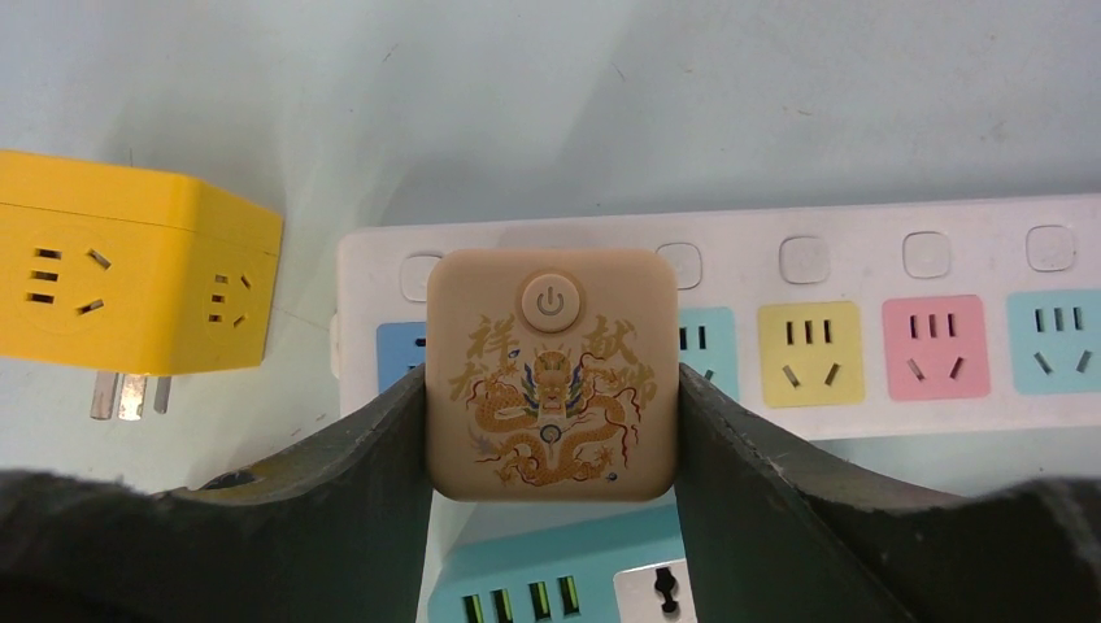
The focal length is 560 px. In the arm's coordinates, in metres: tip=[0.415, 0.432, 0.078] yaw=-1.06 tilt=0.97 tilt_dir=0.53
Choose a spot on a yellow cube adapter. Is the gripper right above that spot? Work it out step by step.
Yellow cube adapter: at (139, 253)
Going straight down, the gripper lands at: (553, 377)
Gap right in the image ≈ -0.116 m
Gap up in the image ≈ 0.034 m
Image right, in the arm's axes = (cos(yaw), sin(yaw)) = (cos(-1.06), sin(-1.06)) = (0.489, -0.872)
Image up, in the arm's axes = (-sin(yaw), cos(yaw)) = (0.872, 0.489)
Move = gap right * image right + gap up * image up = -0.116 * (0.489, -0.872) + 0.034 * (0.872, 0.489) = (-0.027, 0.118) m
New position = tip + move = (0.415, 0.432) + (-0.027, 0.118) = (0.388, 0.550) m
Distance to move = sqrt((-0.027)^2 + 0.118^2) = 0.121 m
Lined up (within 0.02 m)? 0.121 >= 0.02, so no
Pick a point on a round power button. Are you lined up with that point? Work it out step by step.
Round power button: at (552, 297)
Going straight down, the gripper lands at: (553, 377)
Gap right in the image ≈ 0.001 m
Gap up in the image ≈ 0.018 m
Image right, in the arm's axes = (cos(yaw), sin(yaw)) = (cos(-1.06), sin(-1.06)) = (0.489, -0.872)
Image up, in the arm's axes = (-sin(yaw), cos(yaw)) = (0.872, 0.489)
Move = gap right * image right + gap up * image up = 0.001 * (0.489, -0.872) + 0.018 * (0.872, 0.489) = (0.016, 0.008) m
New position = tip + move = (0.415, 0.432) + (0.016, 0.008) = (0.431, 0.440) m
Distance to move = sqrt(0.016^2 + 0.008^2) = 0.018 m
Lined up (within 0.02 m)? 0.018 < 0.02, so yes
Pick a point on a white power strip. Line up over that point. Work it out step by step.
White power strip: at (988, 249)
Going straight down, the gripper lands at: (553, 377)
Gap right in the image ≈ 0.145 m
Gap up in the image ≈ 0.042 m
Image right, in the arm's axes = (cos(yaw), sin(yaw)) = (cos(-1.06), sin(-1.06)) = (0.489, -0.872)
Image up, in the arm's axes = (-sin(yaw), cos(yaw)) = (0.872, 0.489)
Move = gap right * image right + gap up * image up = 0.145 * (0.489, -0.872) + 0.042 * (0.872, 0.489) = (0.108, -0.106) m
New position = tip + move = (0.415, 0.432) + (0.108, -0.106) = (0.523, 0.326) m
Distance to move = sqrt(0.108^2 + (-0.106)^2) = 0.151 m
Already lined up (within 0.02 m)? 0.151 >= 0.02, so no
